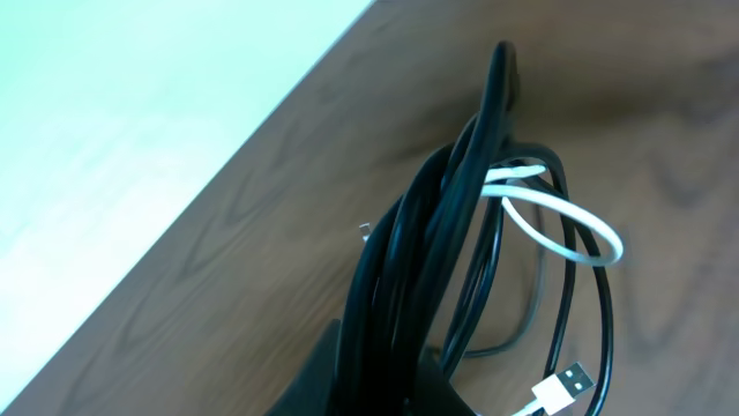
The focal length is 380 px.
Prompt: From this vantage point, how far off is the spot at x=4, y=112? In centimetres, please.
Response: Approximately 39.5 cm.

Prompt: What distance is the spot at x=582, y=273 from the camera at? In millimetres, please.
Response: Around 321 mm.

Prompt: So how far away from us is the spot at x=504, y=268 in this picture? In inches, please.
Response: Approximately 13.7 in.

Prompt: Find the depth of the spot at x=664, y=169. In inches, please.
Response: That's 13.5 in.

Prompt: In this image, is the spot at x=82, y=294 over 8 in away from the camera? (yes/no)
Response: yes

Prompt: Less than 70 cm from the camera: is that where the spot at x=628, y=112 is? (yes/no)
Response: yes

